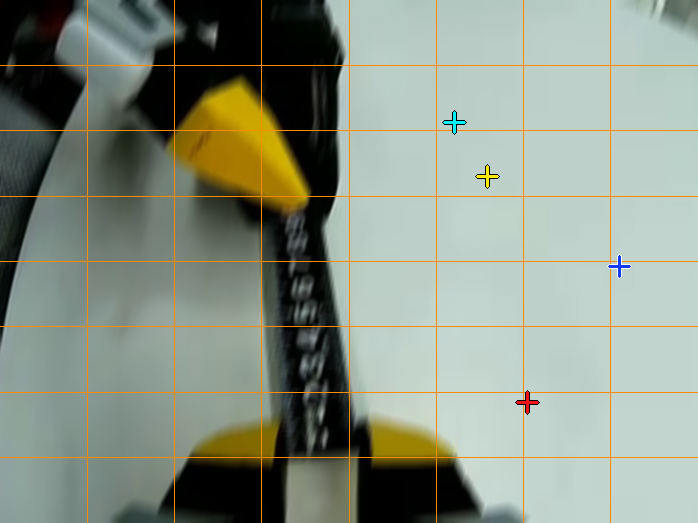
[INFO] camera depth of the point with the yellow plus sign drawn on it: 0.187 meters.
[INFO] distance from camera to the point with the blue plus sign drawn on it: 0.168 meters.
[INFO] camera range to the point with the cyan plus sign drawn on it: 0.203 meters.
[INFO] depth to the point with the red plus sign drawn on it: 0.137 meters.
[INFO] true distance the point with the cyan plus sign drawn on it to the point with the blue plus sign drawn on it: 0.124 meters.
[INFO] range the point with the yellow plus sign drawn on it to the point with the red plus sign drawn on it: 0.113 meters.
